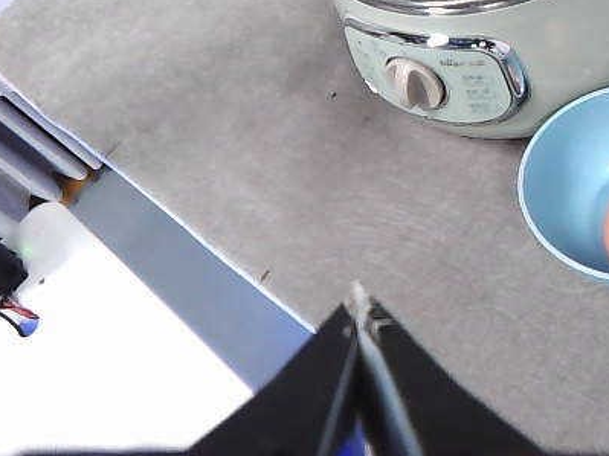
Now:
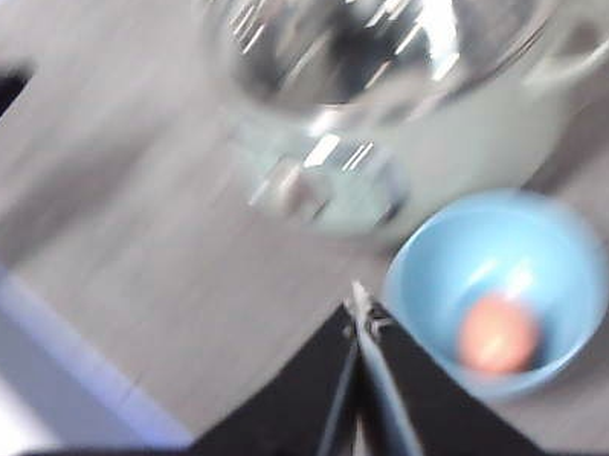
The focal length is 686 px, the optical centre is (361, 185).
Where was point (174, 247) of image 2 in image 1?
[289, 150]
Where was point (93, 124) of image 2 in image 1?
[204, 28]
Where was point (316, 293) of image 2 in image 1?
[439, 188]
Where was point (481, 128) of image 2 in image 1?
out of view
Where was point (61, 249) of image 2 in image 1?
[183, 153]
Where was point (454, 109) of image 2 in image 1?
out of view
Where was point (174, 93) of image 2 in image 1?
out of view
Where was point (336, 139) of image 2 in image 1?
[455, 27]
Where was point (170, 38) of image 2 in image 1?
out of view
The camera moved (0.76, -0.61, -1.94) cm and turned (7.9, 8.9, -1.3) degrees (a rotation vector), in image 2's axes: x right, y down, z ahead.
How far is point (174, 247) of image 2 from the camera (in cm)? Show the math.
Match in image 1: (289, 150)
Lens distortion: small
Corrected for the turn = (289, 150) rotated by (-7.9, -8.9, 1.3) degrees = (178, 242)
Shift in y = 242 - 247 = -5 px, too small to triangulate
Estimated depth: about 53.6 cm
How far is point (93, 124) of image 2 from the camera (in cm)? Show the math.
Match in image 1: (204, 28)
Lens distortion: small
Corrected for the turn = (204, 28) rotated by (-7.9, -8.9, 1.3) degrees = (94, 115)
Shift in y = 115 - 124 = -9 px, too small to triangulate
Estimated depth: about 65.4 cm
